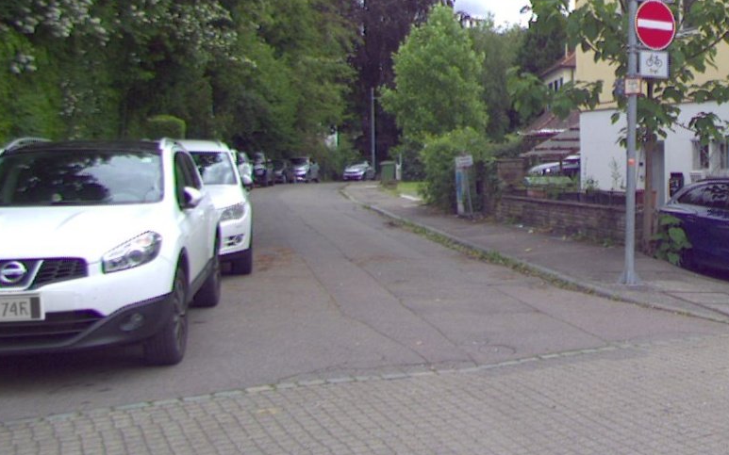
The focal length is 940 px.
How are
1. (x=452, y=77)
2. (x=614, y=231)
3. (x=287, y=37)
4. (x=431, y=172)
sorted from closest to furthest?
(x=614, y=231) → (x=431, y=172) → (x=452, y=77) → (x=287, y=37)

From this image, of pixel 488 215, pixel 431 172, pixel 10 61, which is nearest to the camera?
pixel 10 61

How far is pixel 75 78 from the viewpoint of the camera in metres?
13.1

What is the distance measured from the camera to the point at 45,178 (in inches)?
346

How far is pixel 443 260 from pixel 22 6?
6.09 meters

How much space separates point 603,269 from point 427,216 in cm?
1022

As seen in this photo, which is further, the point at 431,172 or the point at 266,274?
the point at 431,172

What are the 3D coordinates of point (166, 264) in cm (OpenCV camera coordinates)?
(-129, 23, 685)

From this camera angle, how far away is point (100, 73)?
14247 mm

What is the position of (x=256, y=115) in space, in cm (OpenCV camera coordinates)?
(-506, -537, 4818)

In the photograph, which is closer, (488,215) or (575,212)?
(575,212)

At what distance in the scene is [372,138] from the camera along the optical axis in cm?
7854

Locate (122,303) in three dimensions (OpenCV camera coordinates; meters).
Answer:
(-1.51, 0.46, 6.60)

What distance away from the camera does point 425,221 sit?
20.3 meters

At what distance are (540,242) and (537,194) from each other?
3.58 meters

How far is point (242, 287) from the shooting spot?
1090 cm

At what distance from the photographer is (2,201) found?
7.50 meters

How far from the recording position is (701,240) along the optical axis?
42.9 feet

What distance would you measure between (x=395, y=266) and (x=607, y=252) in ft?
10.1

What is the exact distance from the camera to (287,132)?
174 feet

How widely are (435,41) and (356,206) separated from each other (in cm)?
2003

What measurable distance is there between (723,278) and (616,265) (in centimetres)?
141
